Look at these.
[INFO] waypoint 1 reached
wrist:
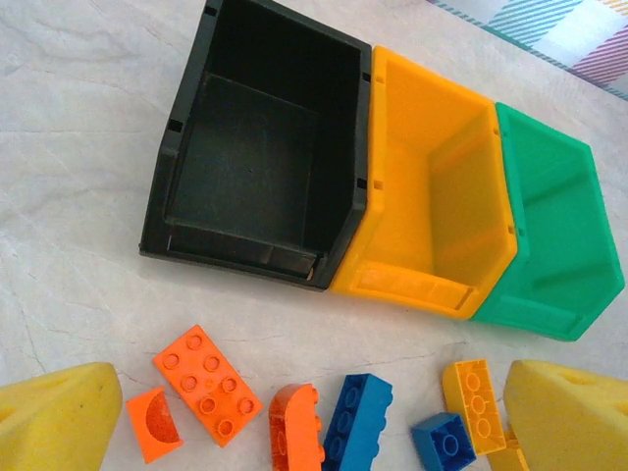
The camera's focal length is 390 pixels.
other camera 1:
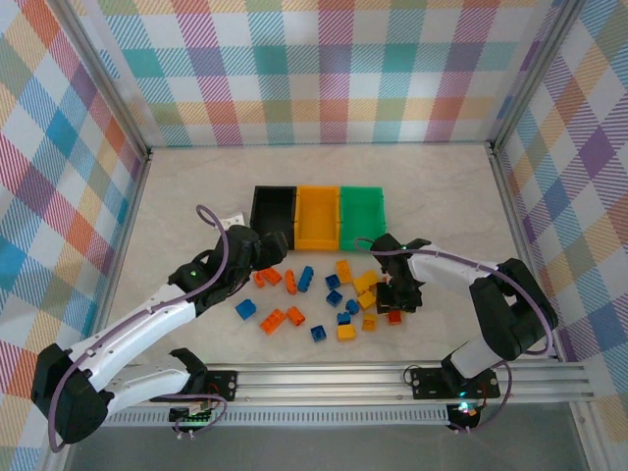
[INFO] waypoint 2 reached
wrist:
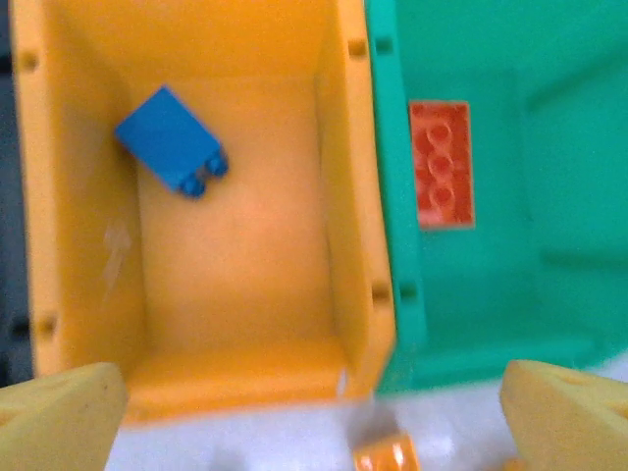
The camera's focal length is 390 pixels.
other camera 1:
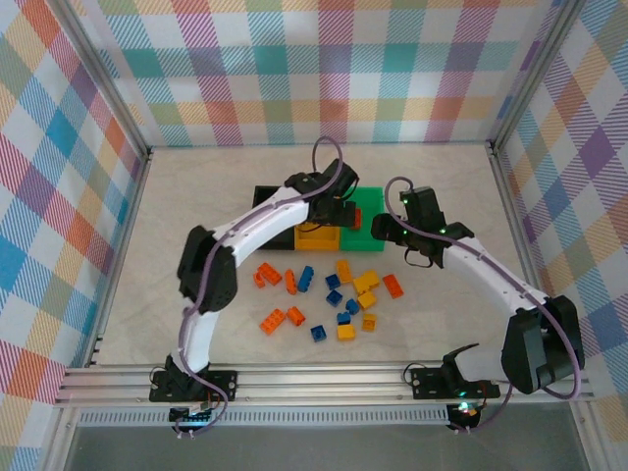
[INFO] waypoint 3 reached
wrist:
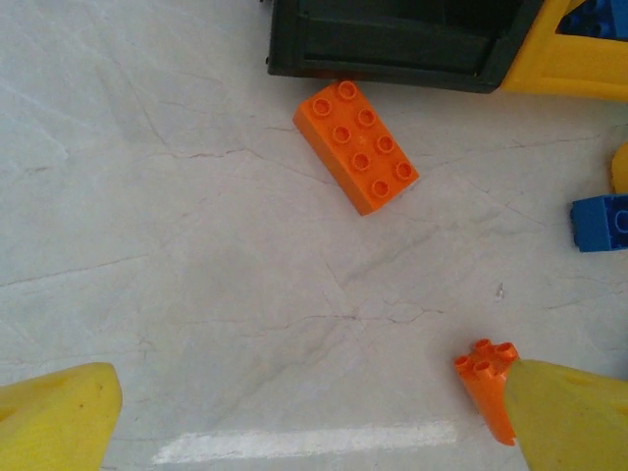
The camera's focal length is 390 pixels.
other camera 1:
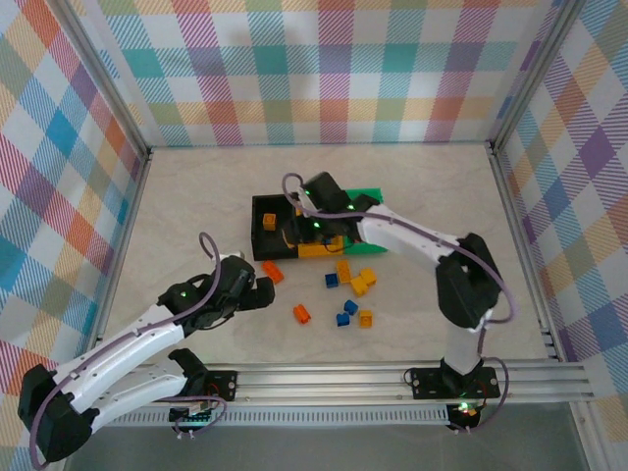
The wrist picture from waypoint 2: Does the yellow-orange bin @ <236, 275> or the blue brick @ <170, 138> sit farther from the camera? the yellow-orange bin
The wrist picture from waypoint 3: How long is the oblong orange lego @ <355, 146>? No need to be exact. approximately 6 cm
